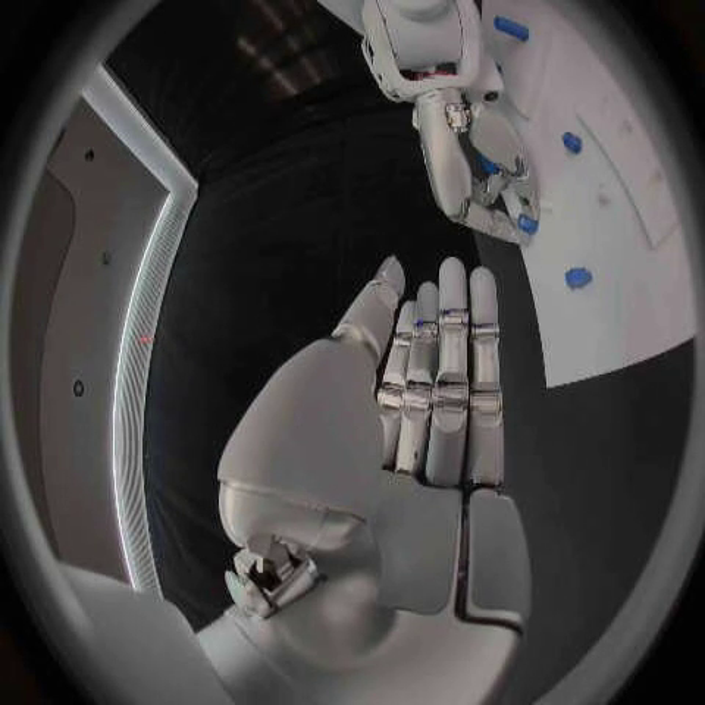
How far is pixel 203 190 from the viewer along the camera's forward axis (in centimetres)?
109.3

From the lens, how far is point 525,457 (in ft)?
0.672

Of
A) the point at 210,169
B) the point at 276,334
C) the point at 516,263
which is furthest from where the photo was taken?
the point at 210,169

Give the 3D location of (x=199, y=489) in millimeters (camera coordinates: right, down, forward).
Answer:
(-638, 444, 585)

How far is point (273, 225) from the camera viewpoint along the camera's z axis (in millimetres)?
834

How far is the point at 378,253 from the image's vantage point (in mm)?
700

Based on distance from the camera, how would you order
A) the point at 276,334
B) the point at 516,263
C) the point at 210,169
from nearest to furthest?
the point at 516,263 < the point at 276,334 < the point at 210,169

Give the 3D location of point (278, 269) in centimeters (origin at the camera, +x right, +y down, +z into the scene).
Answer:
(-32.4, -27.8, 76.7)

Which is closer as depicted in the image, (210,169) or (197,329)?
(197,329)

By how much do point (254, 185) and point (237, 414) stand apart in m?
1.044

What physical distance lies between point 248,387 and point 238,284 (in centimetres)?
39.0

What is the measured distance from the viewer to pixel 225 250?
860 mm

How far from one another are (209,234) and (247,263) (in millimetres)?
467

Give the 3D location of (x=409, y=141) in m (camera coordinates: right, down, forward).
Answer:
(0.291, -0.938, 0.851)

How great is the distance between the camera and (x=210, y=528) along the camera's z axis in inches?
20.03

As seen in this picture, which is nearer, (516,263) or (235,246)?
(516,263)

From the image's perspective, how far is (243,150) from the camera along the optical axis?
1032mm

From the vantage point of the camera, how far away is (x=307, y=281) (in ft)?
2.389

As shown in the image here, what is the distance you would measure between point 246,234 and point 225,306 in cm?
32.9

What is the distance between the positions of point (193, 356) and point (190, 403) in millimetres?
173

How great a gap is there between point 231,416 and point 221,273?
0.568 metres

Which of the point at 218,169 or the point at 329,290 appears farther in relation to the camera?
the point at 218,169

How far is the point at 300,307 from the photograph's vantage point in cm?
70.9
